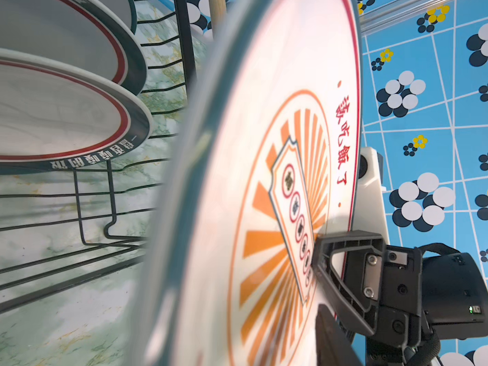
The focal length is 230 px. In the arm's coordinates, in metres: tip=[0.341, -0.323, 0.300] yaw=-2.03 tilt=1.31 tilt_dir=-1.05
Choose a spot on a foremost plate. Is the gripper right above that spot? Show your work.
Foremost plate: pixel (262, 179)
Spot straight below the gripper: (273, 317)
Offset right in the image: about -0.045 m
Offset up in the image: about 0.033 m
Image right, in the arm's axes = (cos(yaw), sin(yaw)) = (cos(-2.03), sin(-2.03)) = (-0.443, -0.896)
Image up, in the arm's axes = (-sin(yaw), cos(yaw)) = (0.896, -0.443)
Move = offset right * image right + offset up * image up = -0.045 * (-0.443, -0.896) + 0.033 * (0.896, -0.443) = (0.050, 0.026) m
Goal = tip + move = (0.341, -0.323) + (0.050, 0.026) = (0.391, -0.297) m
Length of the move = sqrt(0.050^2 + 0.026^2) = 0.056 m
Lined up (within 0.02 m)? 0.056 >= 0.02, so no
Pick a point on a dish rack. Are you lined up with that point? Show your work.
Dish rack: pixel (124, 246)
Spot straight below the gripper: (273, 317)
Offset right in the image: about 0.107 m (as if seen from straight overhead; perspective puts the point's pixel left of the landing spot)
Offset up in the image: about 0.074 m
Image right, in the arm's axes = (cos(yaw), sin(yaw)) = (cos(-2.03), sin(-2.03)) = (-0.443, -0.896)
Image up, in the arm's axes = (-sin(yaw), cos(yaw)) = (0.896, -0.443)
Move = offset right * image right + offset up * image up = 0.107 * (-0.443, -0.896) + 0.074 * (0.896, -0.443) = (0.019, -0.129) m
Goal = tip + move = (0.341, -0.323) + (0.019, -0.129) = (0.360, -0.452) m
Length of the move = sqrt(0.019^2 + (-0.129)^2) = 0.130 m
Lined up (within 0.02 m)? 0.130 >= 0.02, so no
